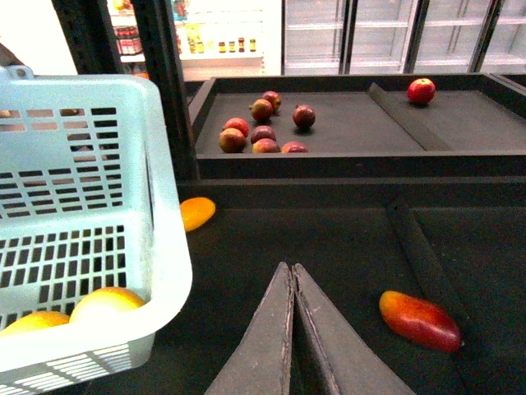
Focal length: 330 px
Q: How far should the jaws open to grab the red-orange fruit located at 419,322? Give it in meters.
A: 0.066 m.
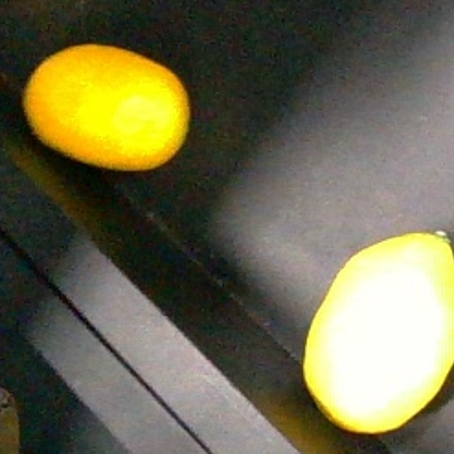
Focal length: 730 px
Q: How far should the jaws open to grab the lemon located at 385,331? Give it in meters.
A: 0.053 m.
